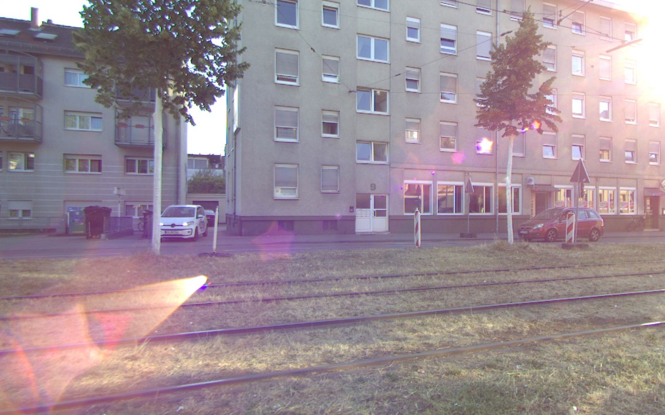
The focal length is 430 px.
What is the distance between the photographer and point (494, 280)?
25.9 feet

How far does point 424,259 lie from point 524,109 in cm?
593

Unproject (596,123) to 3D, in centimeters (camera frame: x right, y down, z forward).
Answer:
(1790, -550, 2782)

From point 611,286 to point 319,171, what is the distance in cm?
1597

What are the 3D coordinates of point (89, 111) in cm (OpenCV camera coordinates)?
(-1729, -662, 3221)

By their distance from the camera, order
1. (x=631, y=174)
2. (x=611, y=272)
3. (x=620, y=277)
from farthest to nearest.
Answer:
(x=631, y=174)
(x=611, y=272)
(x=620, y=277)

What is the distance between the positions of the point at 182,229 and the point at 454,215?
14.6 meters

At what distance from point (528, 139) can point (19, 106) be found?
34.1 m

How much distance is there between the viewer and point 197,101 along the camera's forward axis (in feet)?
36.6

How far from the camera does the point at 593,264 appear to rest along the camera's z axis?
10235mm

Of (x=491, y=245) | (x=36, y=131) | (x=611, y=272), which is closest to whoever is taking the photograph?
(x=611, y=272)

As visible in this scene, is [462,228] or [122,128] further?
[122,128]

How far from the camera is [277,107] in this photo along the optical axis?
2120 centimetres

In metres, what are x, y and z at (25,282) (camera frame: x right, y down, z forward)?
(-5.20, 1.22, 7.80)

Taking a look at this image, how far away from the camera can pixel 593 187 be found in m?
27.9

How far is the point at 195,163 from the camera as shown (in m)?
81.7

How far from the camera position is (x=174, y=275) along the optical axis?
27.9 feet

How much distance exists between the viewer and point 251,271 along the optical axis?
8.83 metres

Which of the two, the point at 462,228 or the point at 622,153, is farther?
the point at 622,153

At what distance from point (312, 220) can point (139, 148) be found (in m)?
17.9

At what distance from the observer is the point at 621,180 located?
28.7 meters

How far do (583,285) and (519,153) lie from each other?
20107 mm
